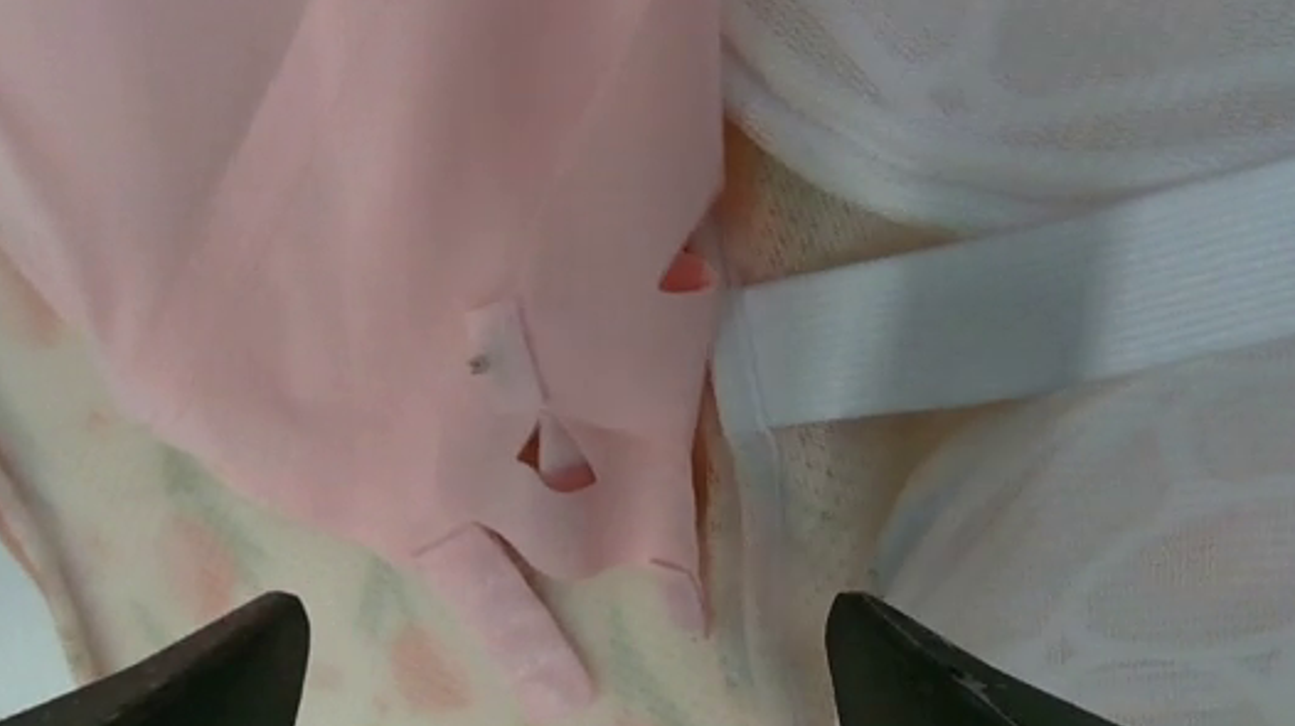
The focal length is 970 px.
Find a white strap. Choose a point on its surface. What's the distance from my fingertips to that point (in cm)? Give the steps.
Where the fingertips would meet: pixel (564, 607), depth ≈ 14.9 cm
White strap: pixel (1032, 296), depth ≈ 16.1 cm
Ahead = object depth - fingertip depth = 16.1 - 14.9 = 1.2 cm
Right of the fingertips ≈ 7.8 cm
Down from the fingertips ≈ -5.0 cm
Straight-line distance = √(ahead² + right² + down²) = √(1.2² + 7.8² + (-5.0)²) = 9.3 cm
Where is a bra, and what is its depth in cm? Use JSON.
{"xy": [294, 173], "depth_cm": 18.5}
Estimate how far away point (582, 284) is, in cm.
17.4
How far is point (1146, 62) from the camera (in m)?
0.145
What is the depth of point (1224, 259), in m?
0.151
